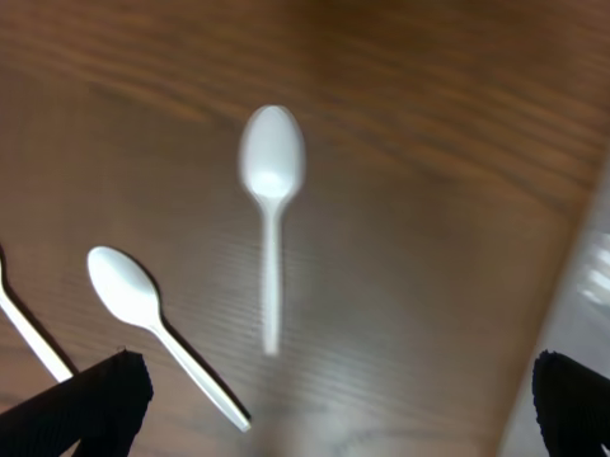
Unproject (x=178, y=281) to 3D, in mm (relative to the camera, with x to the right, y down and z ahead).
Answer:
(-87, 37, 294)

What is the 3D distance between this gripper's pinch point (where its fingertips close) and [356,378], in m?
0.222

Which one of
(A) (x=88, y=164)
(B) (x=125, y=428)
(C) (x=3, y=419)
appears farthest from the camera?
(A) (x=88, y=164)

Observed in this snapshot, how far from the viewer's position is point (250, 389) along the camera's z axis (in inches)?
12.11

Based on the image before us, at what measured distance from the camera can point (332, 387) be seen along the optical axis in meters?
0.303

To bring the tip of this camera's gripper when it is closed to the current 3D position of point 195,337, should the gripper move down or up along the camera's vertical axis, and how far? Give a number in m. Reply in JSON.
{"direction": "down", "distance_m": 0.044}

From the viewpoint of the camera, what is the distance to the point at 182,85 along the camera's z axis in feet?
0.874

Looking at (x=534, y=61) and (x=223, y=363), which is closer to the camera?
(x=534, y=61)

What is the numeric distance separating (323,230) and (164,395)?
0.173 metres

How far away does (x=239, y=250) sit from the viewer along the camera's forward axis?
0.939 ft

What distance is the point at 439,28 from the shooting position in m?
0.248

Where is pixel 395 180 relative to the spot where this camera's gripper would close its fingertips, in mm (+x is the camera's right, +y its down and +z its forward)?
(54, -65, 174)

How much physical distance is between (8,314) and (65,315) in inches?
1.60

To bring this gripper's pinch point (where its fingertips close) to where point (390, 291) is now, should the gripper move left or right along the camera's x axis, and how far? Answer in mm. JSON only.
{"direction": "right", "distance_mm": 54}

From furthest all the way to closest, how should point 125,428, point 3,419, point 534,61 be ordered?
point 534,61 → point 125,428 → point 3,419

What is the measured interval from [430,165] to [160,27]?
0.623ft

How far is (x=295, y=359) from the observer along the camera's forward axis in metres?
0.300

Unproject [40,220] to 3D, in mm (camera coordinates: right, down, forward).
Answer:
(-179, -6, 292)

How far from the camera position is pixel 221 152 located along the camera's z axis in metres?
0.273

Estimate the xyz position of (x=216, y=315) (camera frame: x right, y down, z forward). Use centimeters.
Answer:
(-6.2, 6.2, 29.7)

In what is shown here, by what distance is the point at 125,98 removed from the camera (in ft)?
0.889

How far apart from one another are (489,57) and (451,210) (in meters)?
0.098

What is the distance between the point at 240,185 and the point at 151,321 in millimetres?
116

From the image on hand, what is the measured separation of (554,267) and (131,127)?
0.299 meters

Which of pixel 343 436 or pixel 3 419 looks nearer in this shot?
pixel 3 419

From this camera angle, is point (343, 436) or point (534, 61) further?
point (343, 436)

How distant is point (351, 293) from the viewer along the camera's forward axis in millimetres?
287
